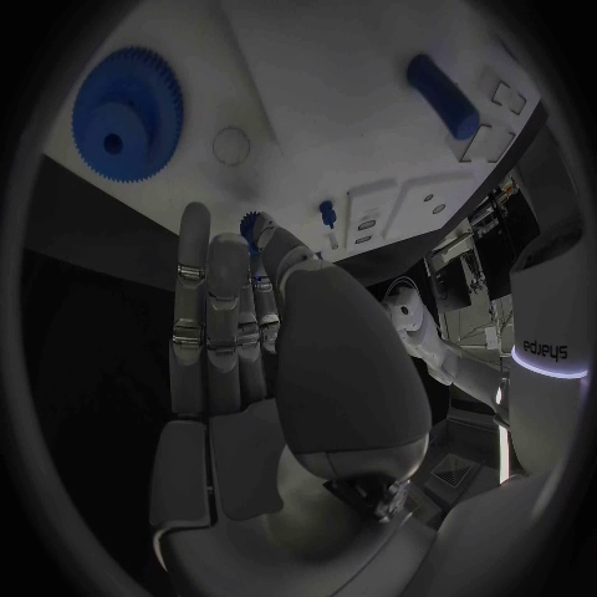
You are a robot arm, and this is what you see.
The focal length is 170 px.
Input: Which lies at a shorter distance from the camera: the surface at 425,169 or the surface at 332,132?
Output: the surface at 332,132
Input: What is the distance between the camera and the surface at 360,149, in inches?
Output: 4.0 inches
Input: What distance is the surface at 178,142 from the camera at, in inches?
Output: 2.6 inches
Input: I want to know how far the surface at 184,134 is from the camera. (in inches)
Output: 2.5 inches
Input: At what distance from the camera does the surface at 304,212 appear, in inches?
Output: 6.3 inches
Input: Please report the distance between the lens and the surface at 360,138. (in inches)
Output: 3.6 inches
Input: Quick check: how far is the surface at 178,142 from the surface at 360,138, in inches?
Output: 4.6 inches
